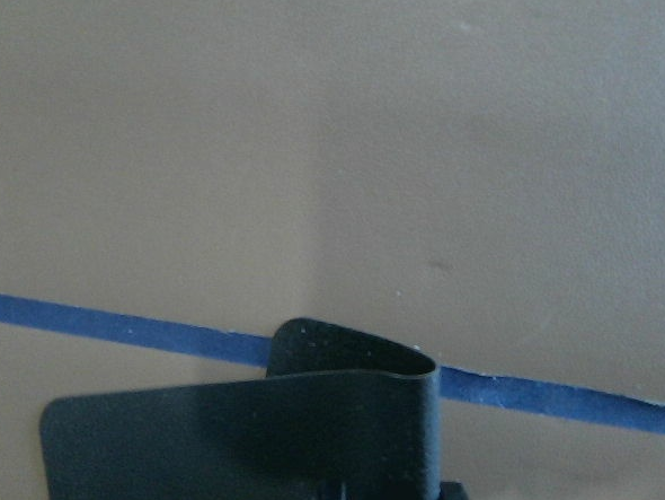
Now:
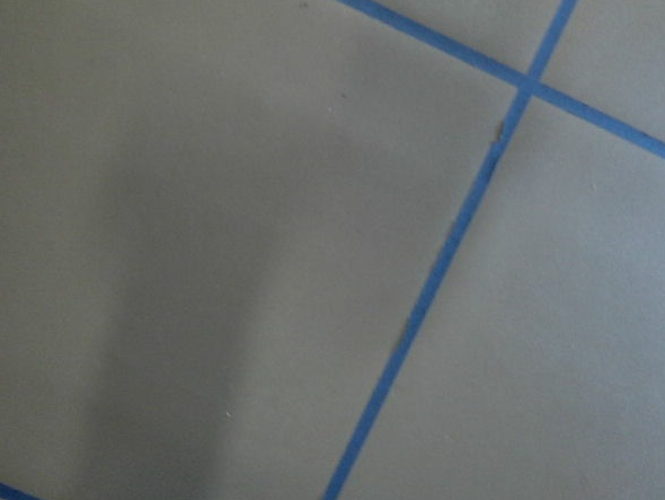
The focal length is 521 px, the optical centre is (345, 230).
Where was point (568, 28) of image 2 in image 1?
out of view
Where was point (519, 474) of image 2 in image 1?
out of view
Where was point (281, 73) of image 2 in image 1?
out of view
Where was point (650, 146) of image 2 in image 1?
out of view
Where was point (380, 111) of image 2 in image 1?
out of view
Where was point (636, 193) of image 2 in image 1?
out of view
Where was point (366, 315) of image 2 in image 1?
out of view
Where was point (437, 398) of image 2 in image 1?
out of view
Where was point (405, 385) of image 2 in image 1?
out of view
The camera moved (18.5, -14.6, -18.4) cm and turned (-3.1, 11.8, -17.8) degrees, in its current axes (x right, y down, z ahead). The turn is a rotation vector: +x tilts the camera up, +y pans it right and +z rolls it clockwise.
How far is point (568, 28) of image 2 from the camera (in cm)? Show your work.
In image 1: out of view, so can't triangulate
Depth by eye ≈ 34.8 cm
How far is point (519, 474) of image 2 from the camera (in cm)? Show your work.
In image 1: out of view, so can't triangulate
Depth by eye ≈ 36.5 cm
